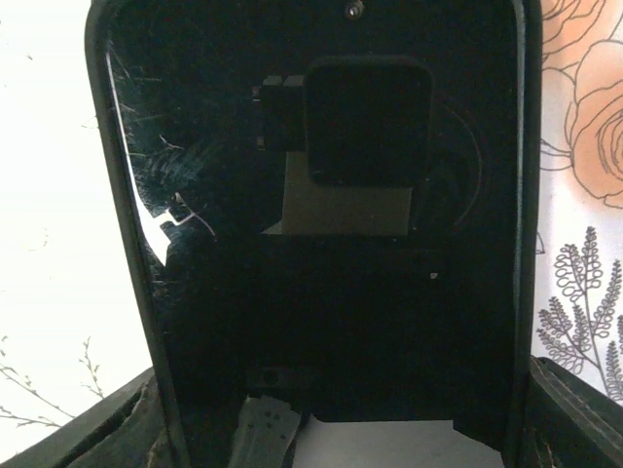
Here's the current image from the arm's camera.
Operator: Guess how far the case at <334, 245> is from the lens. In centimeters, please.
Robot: ~8.3cm
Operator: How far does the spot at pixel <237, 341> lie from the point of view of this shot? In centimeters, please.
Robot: ~8.9cm
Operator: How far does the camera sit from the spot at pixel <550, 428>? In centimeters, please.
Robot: ~7.7cm
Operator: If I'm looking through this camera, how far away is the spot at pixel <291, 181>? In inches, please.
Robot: ~3.2in
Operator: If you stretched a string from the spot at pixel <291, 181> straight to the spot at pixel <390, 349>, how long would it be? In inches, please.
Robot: ~1.6in
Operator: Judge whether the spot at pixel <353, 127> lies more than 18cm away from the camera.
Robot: no
